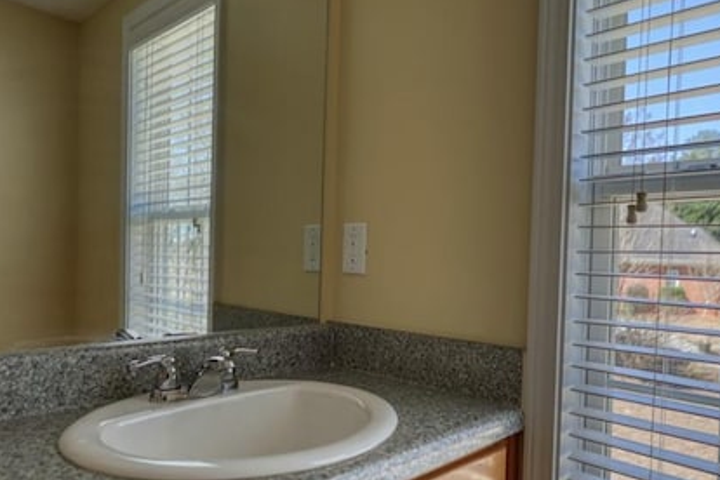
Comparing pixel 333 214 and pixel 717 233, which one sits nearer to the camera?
pixel 717 233

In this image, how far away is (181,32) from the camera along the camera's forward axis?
127 centimetres

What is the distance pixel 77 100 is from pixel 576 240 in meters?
0.96

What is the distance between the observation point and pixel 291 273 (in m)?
1.36

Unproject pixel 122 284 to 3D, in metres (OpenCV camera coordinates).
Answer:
(-0.47, 0.09, 1.13)

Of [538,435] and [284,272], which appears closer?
[538,435]

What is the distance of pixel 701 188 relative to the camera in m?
0.84

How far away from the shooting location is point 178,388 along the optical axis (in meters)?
1.00

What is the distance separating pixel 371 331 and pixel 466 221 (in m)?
0.36

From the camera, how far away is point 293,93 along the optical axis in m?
1.39

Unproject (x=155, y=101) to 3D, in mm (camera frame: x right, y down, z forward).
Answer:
(-427, -290, 1219)

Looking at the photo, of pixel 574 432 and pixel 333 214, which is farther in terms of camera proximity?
pixel 333 214

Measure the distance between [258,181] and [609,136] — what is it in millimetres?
806

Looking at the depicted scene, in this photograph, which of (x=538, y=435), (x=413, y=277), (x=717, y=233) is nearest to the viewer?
(x=717, y=233)

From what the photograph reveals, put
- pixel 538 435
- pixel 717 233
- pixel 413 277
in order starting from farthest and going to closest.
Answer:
1. pixel 413 277
2. pixel 538 435
3. pixel 717 233

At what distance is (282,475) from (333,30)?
3.63ft

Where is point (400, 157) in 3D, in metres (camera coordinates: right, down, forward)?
(0.10, -0.19, 1.25)

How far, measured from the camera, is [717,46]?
0.83 meters

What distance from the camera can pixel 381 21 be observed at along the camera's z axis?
4.28ft

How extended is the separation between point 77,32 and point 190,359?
65cm

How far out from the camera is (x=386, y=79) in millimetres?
1287

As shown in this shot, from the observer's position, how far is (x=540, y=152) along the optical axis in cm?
99

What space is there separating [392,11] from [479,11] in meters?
0.25
